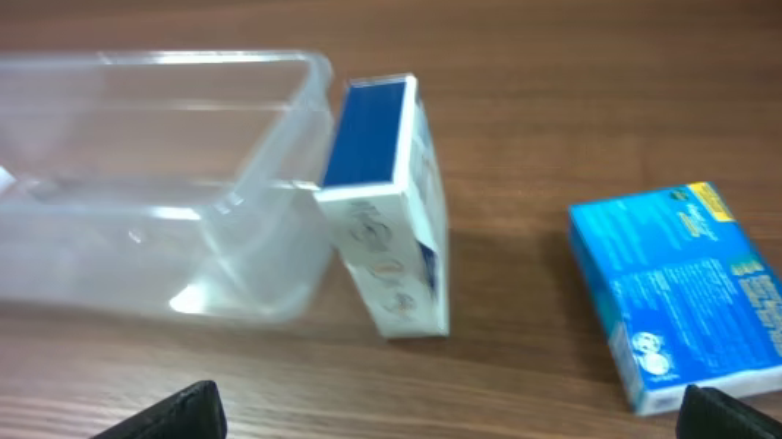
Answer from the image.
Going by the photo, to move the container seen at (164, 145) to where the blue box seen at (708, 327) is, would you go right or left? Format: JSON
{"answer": "right"}

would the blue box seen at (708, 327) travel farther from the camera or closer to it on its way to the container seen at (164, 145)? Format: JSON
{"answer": "farther"}

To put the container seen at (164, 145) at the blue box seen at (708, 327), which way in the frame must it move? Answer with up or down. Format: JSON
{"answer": "down"}

